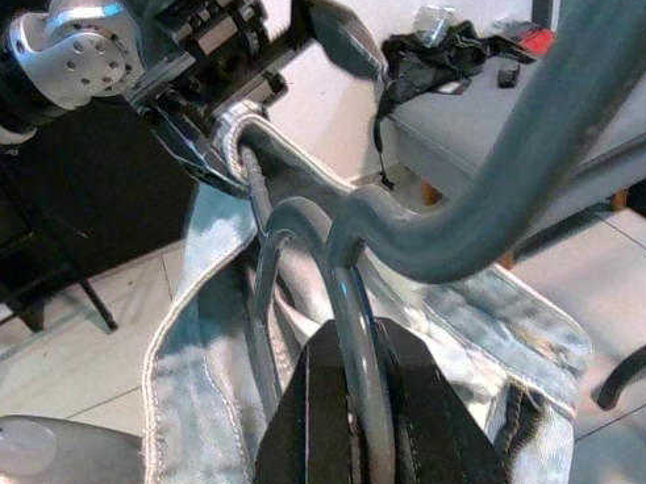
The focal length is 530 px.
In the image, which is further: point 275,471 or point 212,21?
point 212,21

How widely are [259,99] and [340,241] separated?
7.44 inches

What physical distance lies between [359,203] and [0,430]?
1.446 feet

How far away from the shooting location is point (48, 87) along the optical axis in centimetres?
30.9

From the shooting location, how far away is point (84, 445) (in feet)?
1.388

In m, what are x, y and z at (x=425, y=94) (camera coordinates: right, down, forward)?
(0.208, -0.299, 1.097)

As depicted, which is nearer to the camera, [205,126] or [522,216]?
[522,216]

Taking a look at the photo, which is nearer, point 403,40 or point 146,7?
point 146,7

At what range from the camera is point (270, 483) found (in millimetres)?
65

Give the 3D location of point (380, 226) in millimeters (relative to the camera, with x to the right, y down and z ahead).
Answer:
(7, -2, 66)

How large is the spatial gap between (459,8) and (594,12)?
124.5cm

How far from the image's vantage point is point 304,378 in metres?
0.078

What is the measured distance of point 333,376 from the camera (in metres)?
0.078

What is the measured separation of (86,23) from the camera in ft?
0.934

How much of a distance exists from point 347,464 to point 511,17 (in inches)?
53.08

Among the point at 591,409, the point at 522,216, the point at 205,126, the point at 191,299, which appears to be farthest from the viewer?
the point at 591,409

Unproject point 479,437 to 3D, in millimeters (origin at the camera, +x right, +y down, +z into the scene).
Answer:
(21, 26, 71)

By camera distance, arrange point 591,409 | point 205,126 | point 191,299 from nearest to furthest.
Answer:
point 191,299 → point 205,126 → point 591,409

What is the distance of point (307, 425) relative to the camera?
0.229ft

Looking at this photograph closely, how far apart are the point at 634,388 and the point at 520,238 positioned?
42.04 inches

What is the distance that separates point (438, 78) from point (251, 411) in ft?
3.469

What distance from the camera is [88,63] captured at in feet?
0.977

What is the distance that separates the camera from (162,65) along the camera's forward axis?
23.7cm
